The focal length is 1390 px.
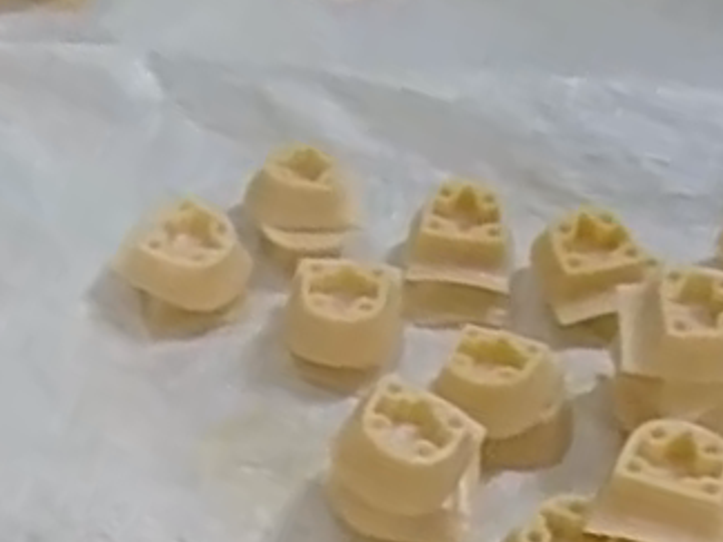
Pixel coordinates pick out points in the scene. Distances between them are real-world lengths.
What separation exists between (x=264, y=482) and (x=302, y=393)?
4.2cm

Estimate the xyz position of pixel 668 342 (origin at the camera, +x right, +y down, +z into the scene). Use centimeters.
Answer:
(9.7, 2.3, 44.1)

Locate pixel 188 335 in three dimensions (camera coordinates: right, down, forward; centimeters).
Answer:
(-6.3, 2.4, 50.1)

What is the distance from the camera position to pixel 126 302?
0.508m

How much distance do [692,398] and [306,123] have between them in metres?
0.209

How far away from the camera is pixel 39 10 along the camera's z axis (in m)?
0.647

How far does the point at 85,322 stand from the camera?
0.498 metres

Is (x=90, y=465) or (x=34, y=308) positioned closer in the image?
(x=90, y=465)

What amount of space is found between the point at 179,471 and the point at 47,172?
0.155m

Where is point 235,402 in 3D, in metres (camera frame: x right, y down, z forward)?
(-0.044, 0.046, 0.483)

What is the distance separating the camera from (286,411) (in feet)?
1.582

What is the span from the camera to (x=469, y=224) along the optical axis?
52.1cm

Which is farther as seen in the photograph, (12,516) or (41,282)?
(41,282)

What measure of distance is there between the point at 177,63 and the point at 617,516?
29.7cm

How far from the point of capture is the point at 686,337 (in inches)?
17.28

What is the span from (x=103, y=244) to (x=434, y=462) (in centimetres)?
18.0

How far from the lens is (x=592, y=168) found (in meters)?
0.571

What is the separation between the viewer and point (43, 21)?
63.5cm

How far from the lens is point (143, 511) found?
0.439 meters

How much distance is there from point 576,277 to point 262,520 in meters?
0.147
